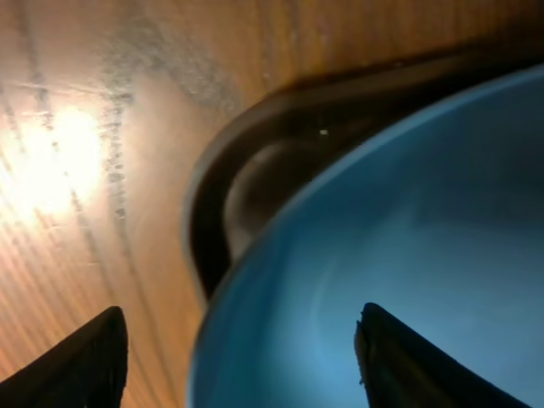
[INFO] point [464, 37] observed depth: 0.118 m
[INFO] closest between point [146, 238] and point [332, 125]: Point [332, 125]
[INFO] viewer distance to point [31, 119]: 0.122 m
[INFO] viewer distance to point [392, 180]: 0.125 m
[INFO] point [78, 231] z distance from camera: 0.140 m
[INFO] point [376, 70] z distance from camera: 0.121 m
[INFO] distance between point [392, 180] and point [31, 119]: 0.127 m
